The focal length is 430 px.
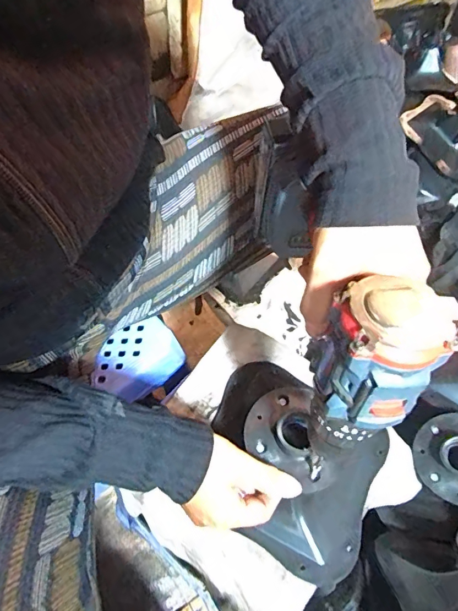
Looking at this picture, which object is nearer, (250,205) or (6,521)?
(6,521)

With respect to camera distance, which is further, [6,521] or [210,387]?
[210,387]

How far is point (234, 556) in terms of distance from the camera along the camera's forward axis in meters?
0.406

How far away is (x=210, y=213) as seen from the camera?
1.588ft

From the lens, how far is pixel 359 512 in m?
0.427

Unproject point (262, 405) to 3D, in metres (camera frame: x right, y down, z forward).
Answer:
(0.033, 0.096, 0.414)

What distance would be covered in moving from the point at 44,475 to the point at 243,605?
23.1 cm

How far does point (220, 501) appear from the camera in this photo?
0.345m

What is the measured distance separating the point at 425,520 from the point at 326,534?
0.195 m

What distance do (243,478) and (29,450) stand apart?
165 millimetres

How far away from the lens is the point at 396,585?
44.8 centimetres

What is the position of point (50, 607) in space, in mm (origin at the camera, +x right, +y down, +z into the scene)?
(-110, 186, 265)

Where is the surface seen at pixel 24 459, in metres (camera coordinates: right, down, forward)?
(-0.140, 0.106, 0.295)

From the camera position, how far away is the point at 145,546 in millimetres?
630

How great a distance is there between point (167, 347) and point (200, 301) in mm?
347

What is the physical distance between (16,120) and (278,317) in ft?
2.393

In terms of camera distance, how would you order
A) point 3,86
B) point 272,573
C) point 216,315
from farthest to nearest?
point 216,315
point 272,573
point 3,86

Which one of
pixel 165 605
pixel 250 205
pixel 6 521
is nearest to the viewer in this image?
pixel 6 521

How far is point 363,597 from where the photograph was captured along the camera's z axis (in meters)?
0.496

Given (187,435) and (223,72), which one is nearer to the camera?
(187,435)

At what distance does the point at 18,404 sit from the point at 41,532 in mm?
87

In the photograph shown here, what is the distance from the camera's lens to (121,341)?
1.779ft

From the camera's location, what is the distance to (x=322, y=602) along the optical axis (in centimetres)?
48.6
